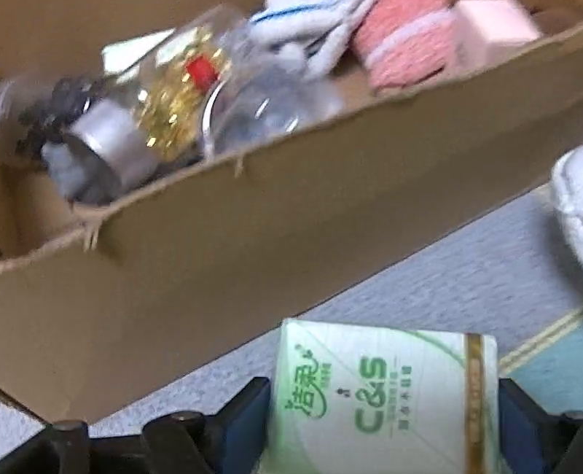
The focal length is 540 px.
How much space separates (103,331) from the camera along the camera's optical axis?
0.549 feet

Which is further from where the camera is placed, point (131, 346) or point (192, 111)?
point (192, 111)

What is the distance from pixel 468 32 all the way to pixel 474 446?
0.18 metres

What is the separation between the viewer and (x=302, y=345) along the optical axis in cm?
15.1

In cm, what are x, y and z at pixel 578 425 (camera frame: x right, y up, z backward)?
(5.5, -3.7, -9.1)

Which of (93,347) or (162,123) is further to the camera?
(162,123)

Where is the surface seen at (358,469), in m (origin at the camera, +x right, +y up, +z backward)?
(0.015, -0.059, -0.128)

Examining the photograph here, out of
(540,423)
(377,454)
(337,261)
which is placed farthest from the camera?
(337,261)

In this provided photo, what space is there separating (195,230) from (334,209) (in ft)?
0.16

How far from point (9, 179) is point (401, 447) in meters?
0.27

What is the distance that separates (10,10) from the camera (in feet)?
0.88

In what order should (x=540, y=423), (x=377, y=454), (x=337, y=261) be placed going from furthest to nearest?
(x=337, y=261) → (x=377, y=454) → (x=540, y=423)

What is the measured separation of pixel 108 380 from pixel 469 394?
0.13 meters

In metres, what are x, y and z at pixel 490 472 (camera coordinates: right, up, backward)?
(0.049, -0.061, -0.123)

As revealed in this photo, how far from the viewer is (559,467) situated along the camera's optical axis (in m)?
0.07

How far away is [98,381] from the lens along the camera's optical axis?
0.19 meters

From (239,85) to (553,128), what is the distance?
0.14 meters

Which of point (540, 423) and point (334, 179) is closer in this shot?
point (540, 423)

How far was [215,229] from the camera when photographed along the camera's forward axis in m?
0.16

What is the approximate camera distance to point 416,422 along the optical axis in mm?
133

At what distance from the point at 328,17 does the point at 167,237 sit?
19.6 cm

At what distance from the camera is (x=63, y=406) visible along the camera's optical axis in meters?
0.19

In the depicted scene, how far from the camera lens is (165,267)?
6.24 inches
